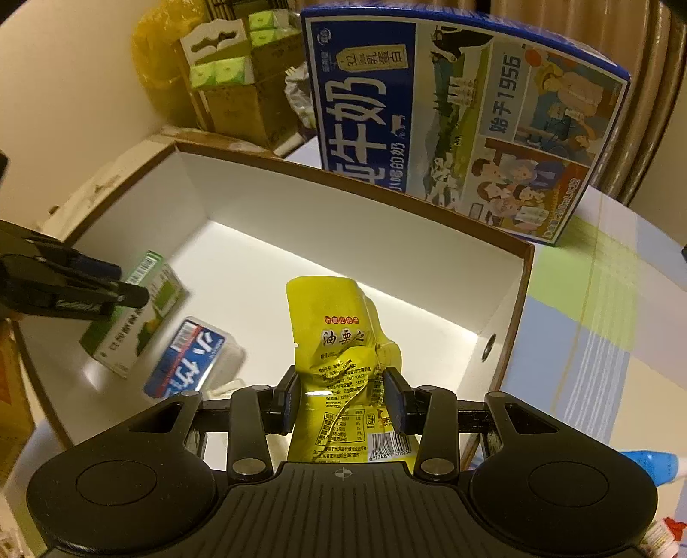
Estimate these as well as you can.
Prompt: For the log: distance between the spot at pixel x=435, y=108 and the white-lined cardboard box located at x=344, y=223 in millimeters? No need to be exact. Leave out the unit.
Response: 132

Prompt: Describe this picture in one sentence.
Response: A black gripper is holding a yellow food packet over an open white-lined box with a couple of small packages inside, on a table with a checked cloth and a blue carton behind.

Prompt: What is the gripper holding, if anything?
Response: A yellow packet

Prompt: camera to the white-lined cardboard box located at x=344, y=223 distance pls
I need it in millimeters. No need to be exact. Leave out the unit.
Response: 248

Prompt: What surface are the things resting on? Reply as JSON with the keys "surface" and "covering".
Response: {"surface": "table", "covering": "checked cloth in pastel colours"}

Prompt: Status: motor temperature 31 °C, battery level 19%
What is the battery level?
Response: The battery level is 19%.

